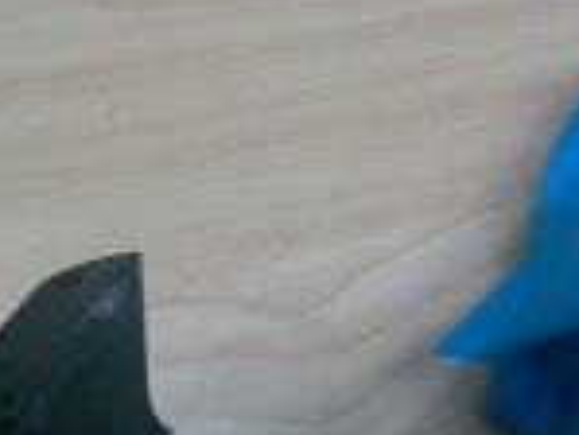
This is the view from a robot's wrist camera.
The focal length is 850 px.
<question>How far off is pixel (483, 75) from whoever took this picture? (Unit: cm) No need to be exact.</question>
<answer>Approx. 23cm.</answer>
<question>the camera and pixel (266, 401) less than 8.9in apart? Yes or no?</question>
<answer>Yes.</answer>
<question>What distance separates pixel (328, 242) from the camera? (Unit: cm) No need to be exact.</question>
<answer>Approx. 19cm.</answer>
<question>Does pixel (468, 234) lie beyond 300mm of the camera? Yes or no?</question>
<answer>No.</answer>
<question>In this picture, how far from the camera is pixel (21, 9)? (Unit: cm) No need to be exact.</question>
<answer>Approx. 24cm.</answer>
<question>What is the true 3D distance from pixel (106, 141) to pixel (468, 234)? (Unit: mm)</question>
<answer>Approx. 89mm.</answer>
